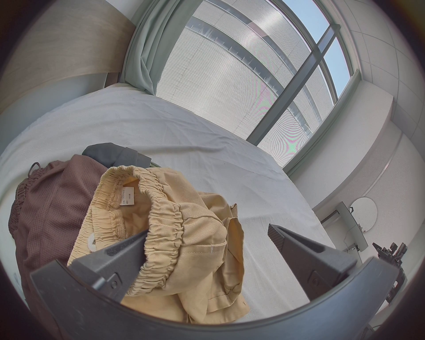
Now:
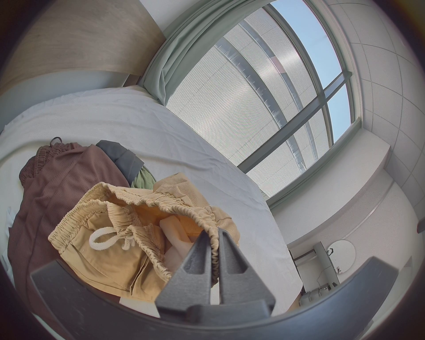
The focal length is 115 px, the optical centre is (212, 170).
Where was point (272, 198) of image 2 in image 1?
[287, 166]
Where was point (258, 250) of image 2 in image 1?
[295, 223]
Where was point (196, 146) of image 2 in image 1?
[202, 127]
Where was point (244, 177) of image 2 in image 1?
[257, 150]
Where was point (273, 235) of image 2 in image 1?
[301, 203]
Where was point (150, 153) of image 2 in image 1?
[155, 146]
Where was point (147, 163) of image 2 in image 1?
[155, 158]
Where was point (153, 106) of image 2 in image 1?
[142, 97]
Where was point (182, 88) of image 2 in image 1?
[168, 71]
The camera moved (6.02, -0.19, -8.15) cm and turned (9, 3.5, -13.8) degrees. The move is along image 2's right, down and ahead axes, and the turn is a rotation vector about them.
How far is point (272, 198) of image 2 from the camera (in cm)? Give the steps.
Same point in image 1: (287, 166)
Lens distortion: too large to triangulate
Depth by eye ≈ 194.8 cm
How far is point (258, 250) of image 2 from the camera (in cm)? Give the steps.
Same point in image 1: (295, 223)
Lens distortion: too large to triangulate
Depth by eye ≈ 53.4 cm
